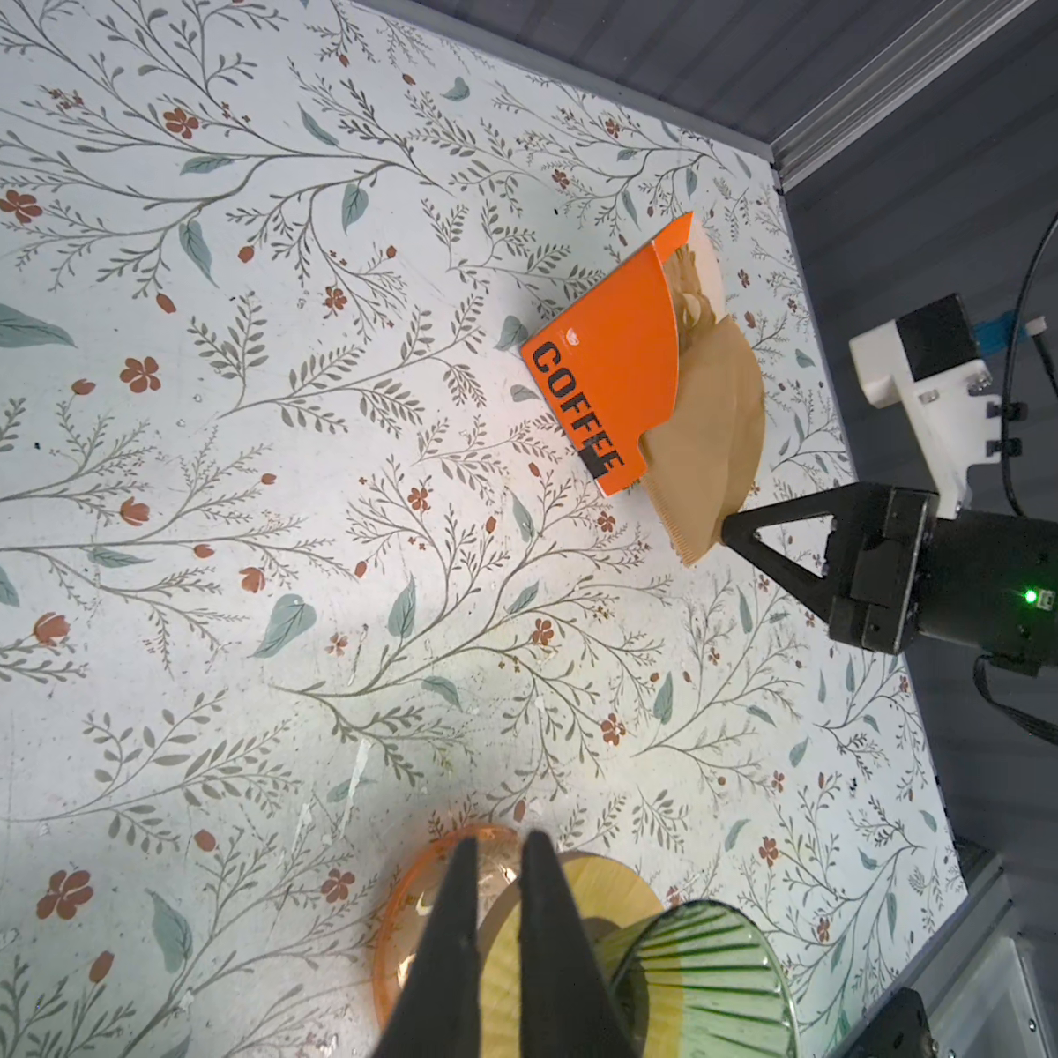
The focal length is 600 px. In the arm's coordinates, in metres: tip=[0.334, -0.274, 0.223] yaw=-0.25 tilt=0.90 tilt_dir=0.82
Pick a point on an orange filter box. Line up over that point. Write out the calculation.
Orange filter box: pixel (607, 383)
Spot straight below the gripper: (250, 777)
Error right in the picture ≈ 0.172 m
Error up in the picture ≈ 0.204 m
Picture right, in the arm's axes = (cos(yaw), sin(yaw)) = (cos(-0.25), sin(-0.25)) = (0.969, -0.247)
Picture up, in the arm's axes = (-sin(yaw), cos(yaw)) = (0.247, 0.969)
Move = error right · picture right + error up · picture up = 0.172 · (0.969, -0.247) + 0.204 · (0.247, 0.969) = (0.217, 0.155) m
Goal = tip + move = (0.334, -0.274) + (0.217, 0.155) = (0.551, -0.119) m
Distance to move = √(0.217² + 0.155²) = 0.267 m
Lined up before the move (within 0.02 m)? 0.267 ≥ 0.02, so no
